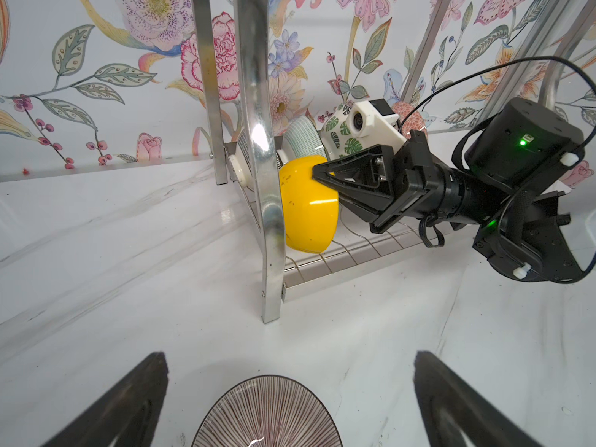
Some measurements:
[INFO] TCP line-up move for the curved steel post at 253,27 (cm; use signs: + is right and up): [-2, +12]
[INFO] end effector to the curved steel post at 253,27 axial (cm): 13
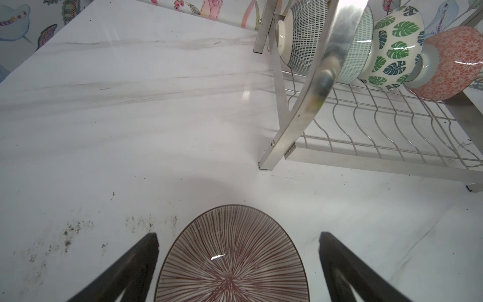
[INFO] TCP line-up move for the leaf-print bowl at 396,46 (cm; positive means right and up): [+24, +10]
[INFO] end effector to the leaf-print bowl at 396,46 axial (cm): 23
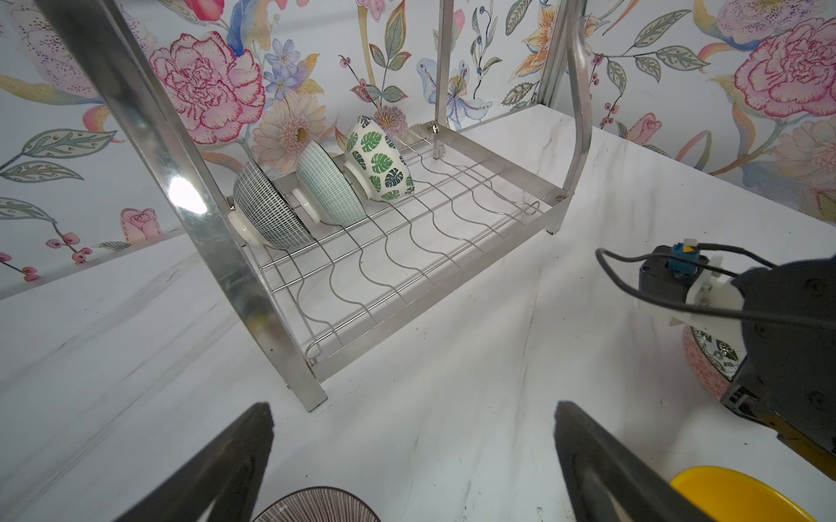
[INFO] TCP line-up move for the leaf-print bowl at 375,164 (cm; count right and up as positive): [-4, +2]
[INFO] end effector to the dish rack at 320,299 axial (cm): 24
